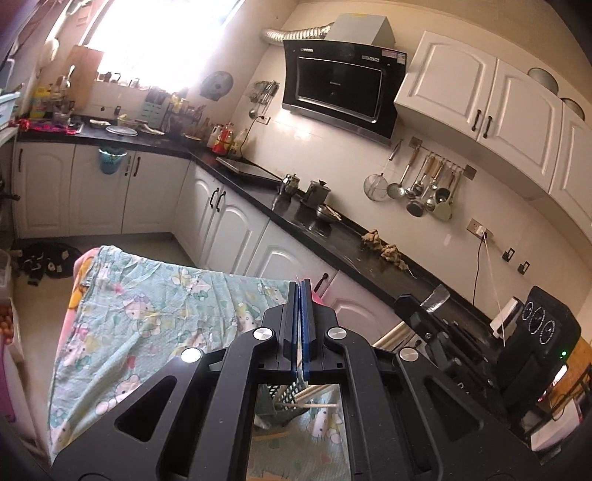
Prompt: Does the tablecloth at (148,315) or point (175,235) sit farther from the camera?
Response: Point (175,235).

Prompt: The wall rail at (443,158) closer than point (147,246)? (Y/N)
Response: Y.

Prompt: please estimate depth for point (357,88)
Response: 43.2 in.

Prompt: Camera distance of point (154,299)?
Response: 18.6 in.

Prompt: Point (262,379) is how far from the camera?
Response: 2.7 in.

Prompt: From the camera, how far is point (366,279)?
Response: 30.6 in.

